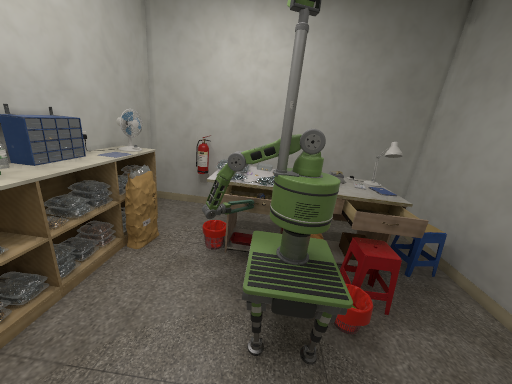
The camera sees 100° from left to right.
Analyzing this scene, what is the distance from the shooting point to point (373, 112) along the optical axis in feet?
8.73

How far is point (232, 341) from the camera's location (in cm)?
128.9

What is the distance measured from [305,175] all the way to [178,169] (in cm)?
243.1

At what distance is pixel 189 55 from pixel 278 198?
8.109ft

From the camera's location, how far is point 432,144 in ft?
8.44

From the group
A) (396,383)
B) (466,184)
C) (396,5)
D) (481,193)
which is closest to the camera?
(396,383)

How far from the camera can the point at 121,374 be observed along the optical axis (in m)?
1.07

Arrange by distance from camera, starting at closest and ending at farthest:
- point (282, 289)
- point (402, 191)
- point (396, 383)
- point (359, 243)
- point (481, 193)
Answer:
point (282, 289)
point (396, 383)
point (359, 243)
point (481, 193)
point (402, 191)

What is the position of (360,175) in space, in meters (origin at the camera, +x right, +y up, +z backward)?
(1.415, 0.223, -2.914)

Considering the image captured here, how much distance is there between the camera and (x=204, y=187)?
10.332ft

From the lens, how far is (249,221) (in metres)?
2.82

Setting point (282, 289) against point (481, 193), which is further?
point (481, 193)

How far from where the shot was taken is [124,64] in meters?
2.30

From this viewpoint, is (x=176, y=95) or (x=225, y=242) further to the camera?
(x=176, y=95)

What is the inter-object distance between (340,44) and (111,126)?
2.68m

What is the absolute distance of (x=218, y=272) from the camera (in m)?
1.84

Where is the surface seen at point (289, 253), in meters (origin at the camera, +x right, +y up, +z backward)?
(0.189, -0.348, -1.216)

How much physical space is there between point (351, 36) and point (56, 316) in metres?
3.60

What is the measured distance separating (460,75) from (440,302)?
231.2cm

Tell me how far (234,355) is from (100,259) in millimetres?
1325

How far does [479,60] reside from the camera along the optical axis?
209.6cm

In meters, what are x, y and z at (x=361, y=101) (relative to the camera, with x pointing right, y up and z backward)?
(1.292, 1.108, -2.634)
